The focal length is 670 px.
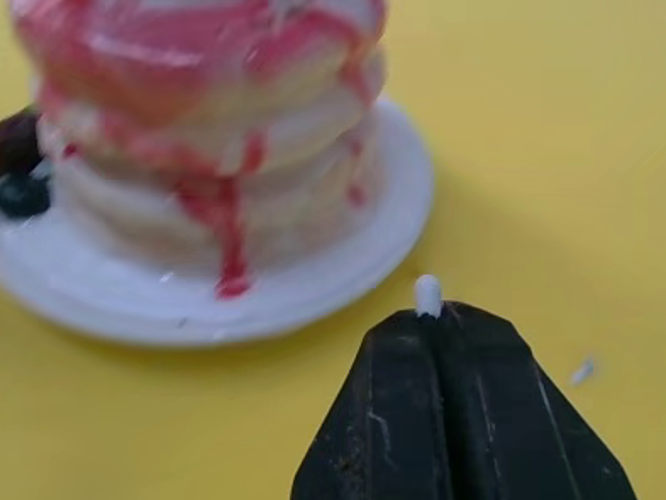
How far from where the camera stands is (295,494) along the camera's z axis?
0.065 m

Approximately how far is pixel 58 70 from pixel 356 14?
0.198 ft

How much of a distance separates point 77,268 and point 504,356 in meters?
0.113

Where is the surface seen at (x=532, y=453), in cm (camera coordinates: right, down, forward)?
(1.9, 1.9, 6.2)

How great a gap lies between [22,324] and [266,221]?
2.60 inches

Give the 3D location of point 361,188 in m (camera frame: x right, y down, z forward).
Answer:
(0.007, -0.015, 0.164)

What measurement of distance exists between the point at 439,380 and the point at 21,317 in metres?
0.125

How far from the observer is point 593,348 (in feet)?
0.506

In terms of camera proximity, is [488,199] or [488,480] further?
[488,199]

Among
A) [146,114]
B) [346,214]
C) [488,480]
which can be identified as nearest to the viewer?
[488,480]

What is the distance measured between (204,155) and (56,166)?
0.046 meters

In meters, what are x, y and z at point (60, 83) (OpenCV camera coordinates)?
(-0.055, -0.033, 0.136)

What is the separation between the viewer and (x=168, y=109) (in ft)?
0.418

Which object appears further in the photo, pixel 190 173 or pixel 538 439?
pixel 190 173

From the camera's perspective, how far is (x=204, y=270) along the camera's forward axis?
0.152m

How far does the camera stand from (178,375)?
0.502 feet

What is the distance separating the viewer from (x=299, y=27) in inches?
5.02

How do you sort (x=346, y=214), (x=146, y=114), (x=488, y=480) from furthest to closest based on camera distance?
1. (x=346, y=214)
2. (x=146, y=114)
3. (x=488, y=480)

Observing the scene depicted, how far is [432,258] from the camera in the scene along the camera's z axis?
0.179m

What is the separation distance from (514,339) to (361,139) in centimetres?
9.0

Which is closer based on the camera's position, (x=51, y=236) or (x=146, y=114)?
(x=146, y=114)

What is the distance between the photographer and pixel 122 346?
158 millimetres

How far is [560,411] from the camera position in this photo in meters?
0.068
